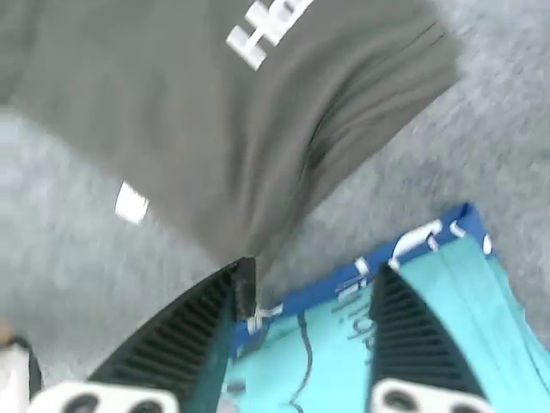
In the comparison between the surface at (209, 350) and the surface at (342, 53), the closer to the camera is the surface at (209, 350).
The surface at (241, 61) lies at roughly 18.6 cm from the camera.
Seen from the camera, the surface at (158, 95) lies at a depth of 19.0 cm.
